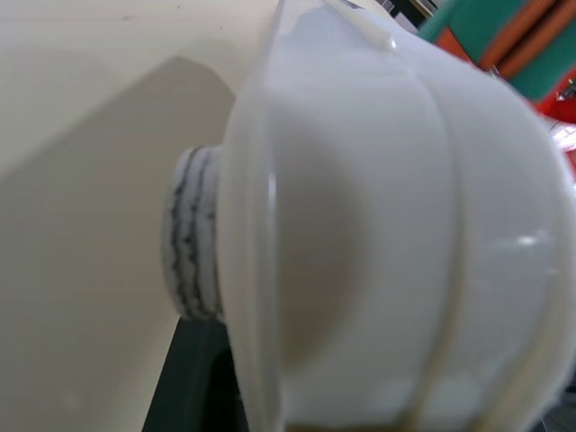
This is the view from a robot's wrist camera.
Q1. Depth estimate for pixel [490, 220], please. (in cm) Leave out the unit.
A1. 7.0

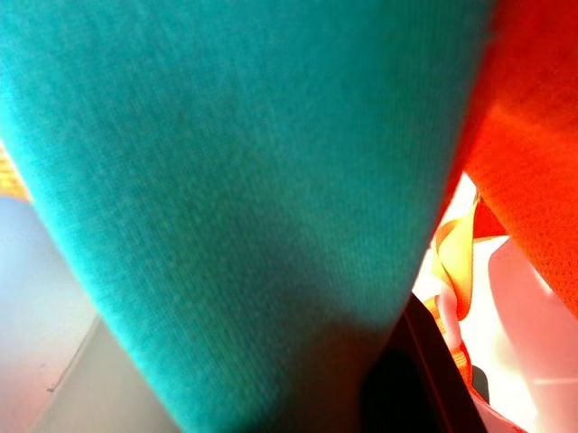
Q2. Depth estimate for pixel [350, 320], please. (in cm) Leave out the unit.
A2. 5.9

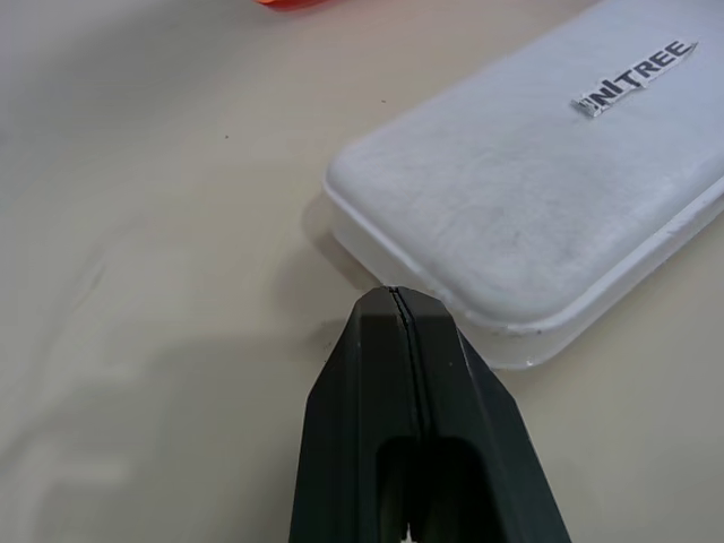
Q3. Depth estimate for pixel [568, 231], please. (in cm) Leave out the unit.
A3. 10.1

